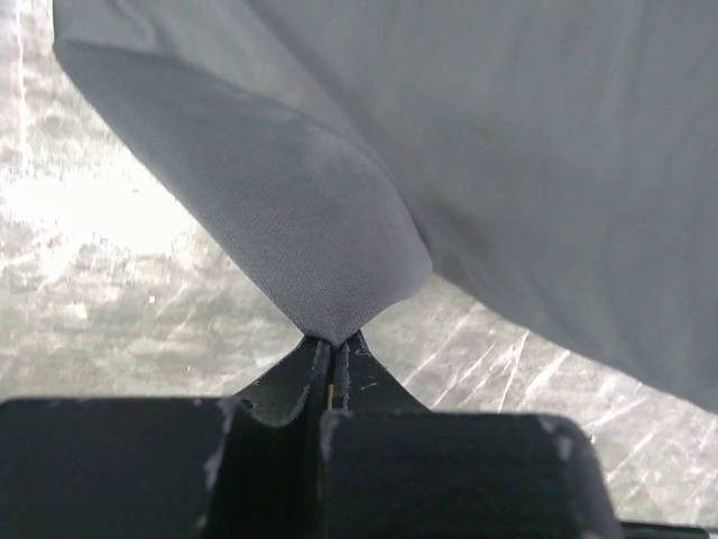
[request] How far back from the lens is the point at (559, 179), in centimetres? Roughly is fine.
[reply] 25 cm, roughly.
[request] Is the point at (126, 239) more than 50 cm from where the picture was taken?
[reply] no
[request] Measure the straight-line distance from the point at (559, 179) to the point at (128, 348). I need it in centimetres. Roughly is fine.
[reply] About 26 cm, straight-line.
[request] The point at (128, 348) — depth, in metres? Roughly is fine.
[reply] The depth is 0.23 m.
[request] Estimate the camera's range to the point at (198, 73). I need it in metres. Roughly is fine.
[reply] Its depth is about 0.20 m.
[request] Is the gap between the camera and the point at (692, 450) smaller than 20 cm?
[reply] no
